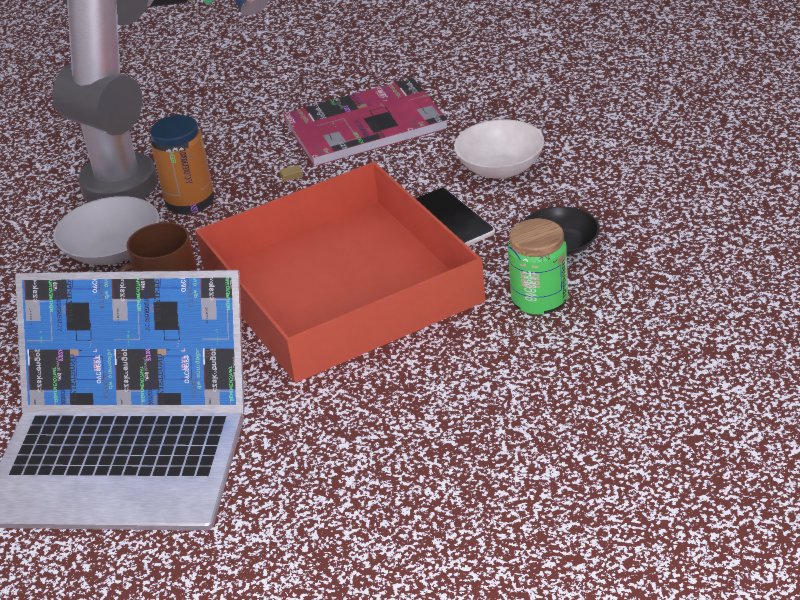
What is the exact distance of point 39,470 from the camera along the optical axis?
75.72 inches

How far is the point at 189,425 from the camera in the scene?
6.446 ft

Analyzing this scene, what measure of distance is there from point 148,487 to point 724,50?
1.334 metres

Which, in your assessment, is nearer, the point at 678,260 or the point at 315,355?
the point at 315,355

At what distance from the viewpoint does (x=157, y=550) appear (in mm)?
1809

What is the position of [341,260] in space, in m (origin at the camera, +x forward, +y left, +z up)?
(2.238, 0.087, 0.059)

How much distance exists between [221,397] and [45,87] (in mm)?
1035

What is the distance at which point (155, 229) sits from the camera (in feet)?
7.115

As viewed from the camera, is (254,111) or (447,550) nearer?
(447,550)

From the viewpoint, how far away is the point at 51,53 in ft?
9.430

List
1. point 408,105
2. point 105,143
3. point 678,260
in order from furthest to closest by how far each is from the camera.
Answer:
point 408,105, point 105,143, point 678,260

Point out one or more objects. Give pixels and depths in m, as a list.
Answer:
- jar (182, 164): 2.320 m
- bowl (499, 147): 2.431 m

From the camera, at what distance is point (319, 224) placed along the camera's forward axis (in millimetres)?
2316

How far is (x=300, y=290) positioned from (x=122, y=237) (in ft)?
1.105

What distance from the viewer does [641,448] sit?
1864mm

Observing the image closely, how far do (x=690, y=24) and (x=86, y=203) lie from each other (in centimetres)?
112.9

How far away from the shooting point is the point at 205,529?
71.76 inches

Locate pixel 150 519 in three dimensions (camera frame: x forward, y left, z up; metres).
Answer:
(1.834, 0.304, -0.268)
